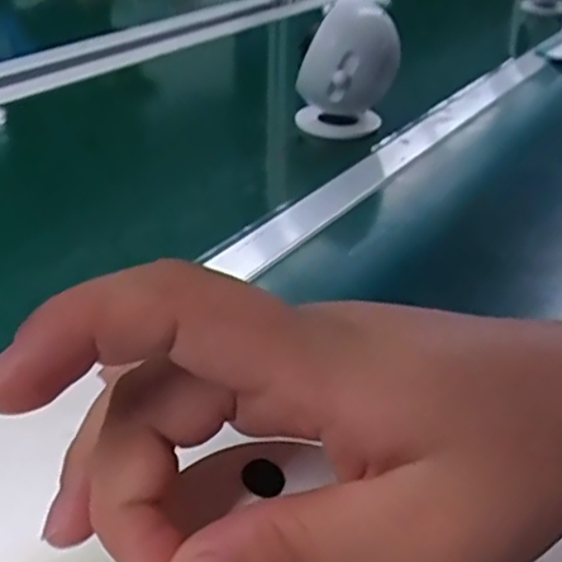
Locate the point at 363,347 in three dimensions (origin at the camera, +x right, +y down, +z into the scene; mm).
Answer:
(16, 13, 137)

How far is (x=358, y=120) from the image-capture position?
79.6cm

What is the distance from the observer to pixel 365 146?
0.80 metres

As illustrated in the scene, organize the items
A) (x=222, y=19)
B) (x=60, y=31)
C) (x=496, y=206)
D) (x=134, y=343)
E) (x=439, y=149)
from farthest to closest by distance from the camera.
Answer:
(x=60, y=31)
(x=222, y=19)
(x=439, y=149)
(x=496, y=206)
(x=134, y=343)

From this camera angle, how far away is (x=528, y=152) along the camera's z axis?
0.70 meters

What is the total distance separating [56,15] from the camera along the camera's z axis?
5.899 ft

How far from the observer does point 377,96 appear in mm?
725

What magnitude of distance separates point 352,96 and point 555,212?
0.23 metres

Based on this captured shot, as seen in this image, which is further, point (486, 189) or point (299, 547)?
point (486, 189)

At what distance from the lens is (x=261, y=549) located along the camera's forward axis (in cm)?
13.5

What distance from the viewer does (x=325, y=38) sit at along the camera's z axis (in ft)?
2.33

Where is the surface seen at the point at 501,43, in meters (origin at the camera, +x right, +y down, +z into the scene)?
(0.814, -0.874, 2.697)

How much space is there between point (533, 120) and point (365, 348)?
0.68 metres

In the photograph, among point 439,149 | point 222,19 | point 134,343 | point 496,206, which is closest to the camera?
point 134,343

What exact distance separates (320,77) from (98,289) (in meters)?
0.63

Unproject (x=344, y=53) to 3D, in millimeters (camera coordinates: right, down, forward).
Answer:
(61, -217, 700)

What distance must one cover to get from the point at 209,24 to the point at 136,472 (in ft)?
4.26

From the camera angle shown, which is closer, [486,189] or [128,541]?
[128,541]

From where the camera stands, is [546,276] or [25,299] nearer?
[546,276]

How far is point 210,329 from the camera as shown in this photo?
0.418 ft

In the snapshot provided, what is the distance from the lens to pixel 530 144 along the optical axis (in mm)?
709

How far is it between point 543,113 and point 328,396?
722 millimetres

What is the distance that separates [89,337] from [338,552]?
60 millimetres
